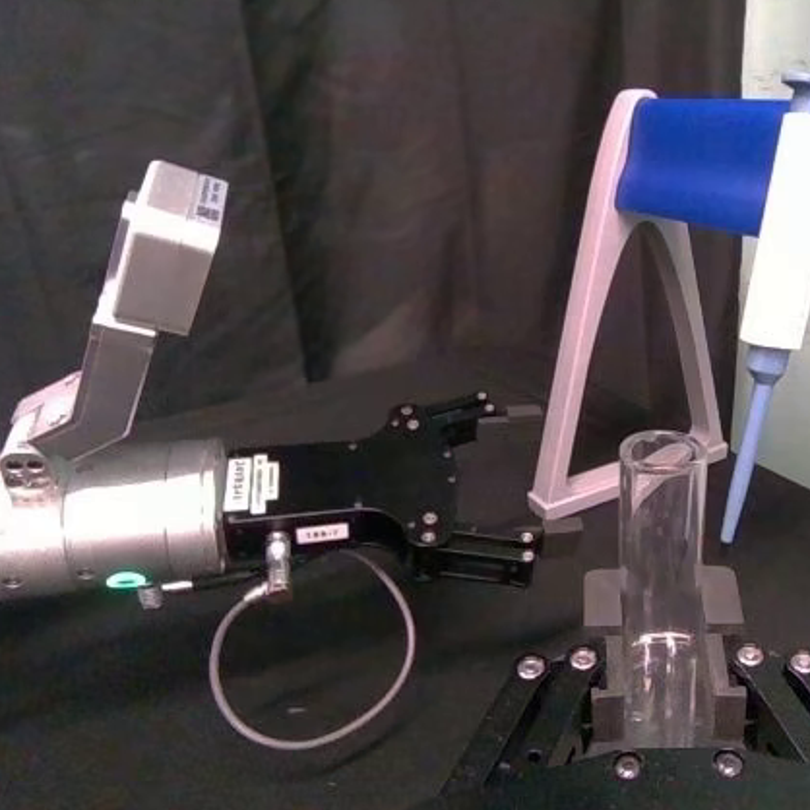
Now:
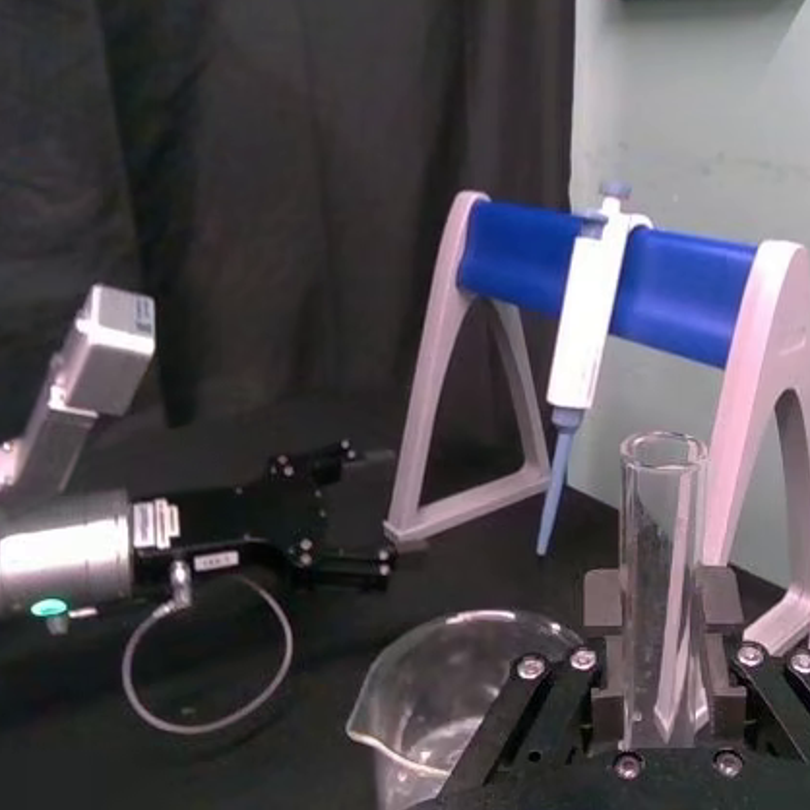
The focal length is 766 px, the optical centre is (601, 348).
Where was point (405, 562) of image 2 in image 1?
[554, 547]
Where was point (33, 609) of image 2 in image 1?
[108, 581]
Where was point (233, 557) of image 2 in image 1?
[342, 529]
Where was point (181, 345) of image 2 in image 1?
[318, 295]
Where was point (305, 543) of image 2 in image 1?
[429, 516]
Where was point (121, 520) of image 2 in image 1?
[207, 476]
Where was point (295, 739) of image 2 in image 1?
[417, 760]
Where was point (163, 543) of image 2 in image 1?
[259, 508]
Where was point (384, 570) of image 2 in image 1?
[528, 556]
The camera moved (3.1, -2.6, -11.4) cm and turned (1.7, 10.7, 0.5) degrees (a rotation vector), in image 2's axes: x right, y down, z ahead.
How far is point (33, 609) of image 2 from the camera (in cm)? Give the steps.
Same point in image 1: (108, 581)
Lens distortion: small
Without the rotation = (108, 581) rotated by (-1.7, -10.7, -0.5) degrees = (-130, 651)
Shift in x = -130 - 33 = -163 px
Pixels from centre = -130 - 601 = -731 px
Depth = (focal length * move right - pixels from centre * move ahead) / shift = (766 * 3.1 - (-731) * (-11.4)) / (-163) = (2374.6 - 8333.4) / (-163) = -5958.8 / (-163) = 36.6 cm
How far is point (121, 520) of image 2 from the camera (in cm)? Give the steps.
Same point in image 1: (207, 476)
Lens distortion: small
Without the rotation = (207, 476) rotated by (-1.7, -10.7, -0.5) degrees = (3, 522)
Shift in x = 3 - 121 = -118 px
Pixels from centre = 3 - 601 = -598 px
Depth = (focal length * move right - pixels from centre * move ahead) / shift = (766 * 3.1 - (-598) * (-11.4)) / (-118) = (2374.6 - 6817.2) / (-118) = -4442.6 / (-118) = 37.6 cm
